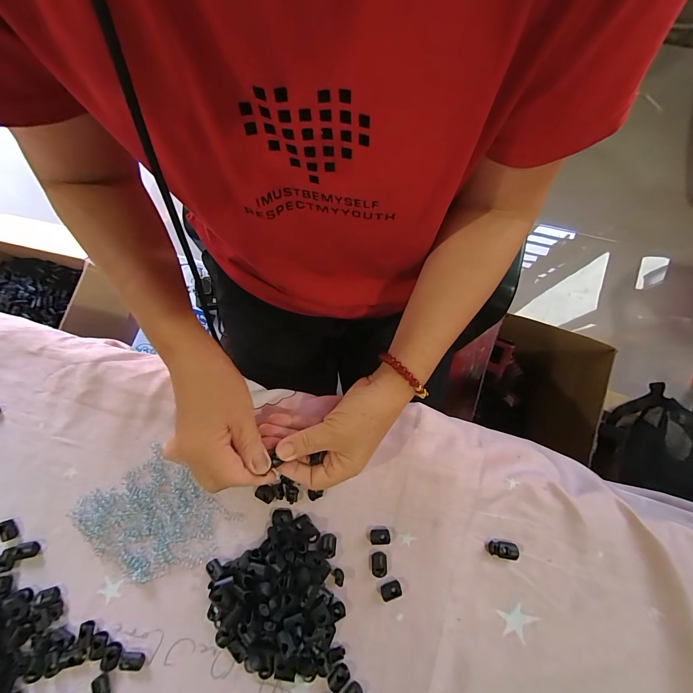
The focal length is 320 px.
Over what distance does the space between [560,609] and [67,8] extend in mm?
578

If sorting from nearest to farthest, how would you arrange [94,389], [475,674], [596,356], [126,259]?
[126,259]
[475,674]
[94,389]
[596,356]

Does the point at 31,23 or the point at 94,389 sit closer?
the point at 31,23

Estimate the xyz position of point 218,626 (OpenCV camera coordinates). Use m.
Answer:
(-0.126, 0.275, 0.318)

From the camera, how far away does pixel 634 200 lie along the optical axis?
111.5 centimetres

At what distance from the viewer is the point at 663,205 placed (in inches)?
41.43

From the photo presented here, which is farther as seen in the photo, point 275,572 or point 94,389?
point 94,389

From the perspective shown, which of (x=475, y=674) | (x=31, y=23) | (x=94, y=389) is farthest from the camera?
(x=94, y=389)

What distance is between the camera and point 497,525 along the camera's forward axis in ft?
1.136

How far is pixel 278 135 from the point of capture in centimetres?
20.5

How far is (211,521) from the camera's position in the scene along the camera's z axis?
0.340 m

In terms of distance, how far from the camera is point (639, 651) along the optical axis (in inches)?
12.55

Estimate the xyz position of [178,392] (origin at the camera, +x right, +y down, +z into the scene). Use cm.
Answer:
(-14.1, 3.9, 27.2)

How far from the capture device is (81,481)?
1.154 feet

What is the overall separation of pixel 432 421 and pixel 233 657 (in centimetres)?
30.6

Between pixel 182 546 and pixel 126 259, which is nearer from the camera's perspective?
pixel 126 259

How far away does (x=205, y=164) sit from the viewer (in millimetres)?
218

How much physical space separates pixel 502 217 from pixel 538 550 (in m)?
0.342

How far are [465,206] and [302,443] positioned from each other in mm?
266

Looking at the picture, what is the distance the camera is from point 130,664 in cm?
31.7

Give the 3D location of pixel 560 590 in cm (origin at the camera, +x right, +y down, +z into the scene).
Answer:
(22.0, 25.2, 33.3)

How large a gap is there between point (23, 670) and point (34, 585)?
72mm

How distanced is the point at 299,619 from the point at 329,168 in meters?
0.384
